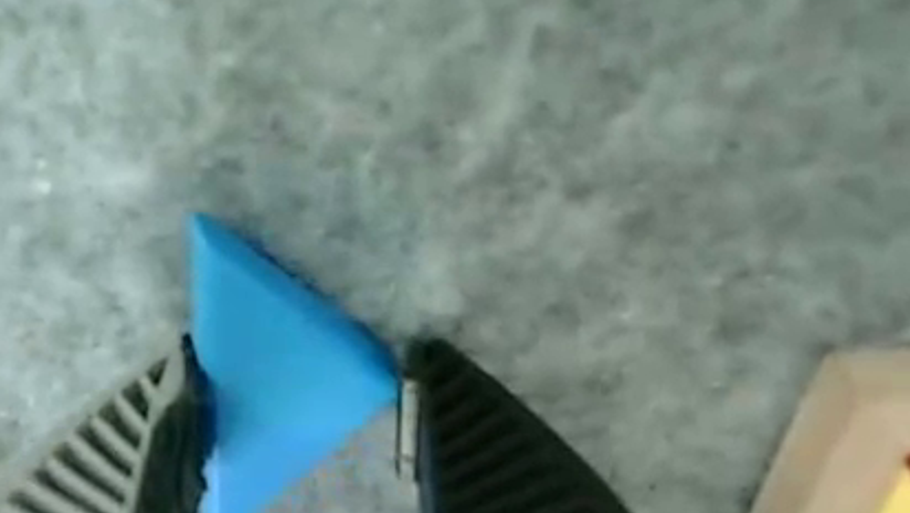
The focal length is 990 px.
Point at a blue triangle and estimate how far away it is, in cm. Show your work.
Position in the image: (272, 365)
Edge pixels: (208, 379), (396, 369)
Size in pixels = sqrt((396 - 208)^2 + (379 - 369)^2) = 188 px
Real size ≈ 2.1 cm
Distance = focal length * real size / size in pixels = 990 * 2.1 / 188 = 11.1 cm
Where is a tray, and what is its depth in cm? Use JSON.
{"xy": [822, 467], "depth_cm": 11.9}
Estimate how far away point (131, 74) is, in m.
0.10
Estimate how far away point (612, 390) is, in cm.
12.2
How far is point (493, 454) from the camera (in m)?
0.10
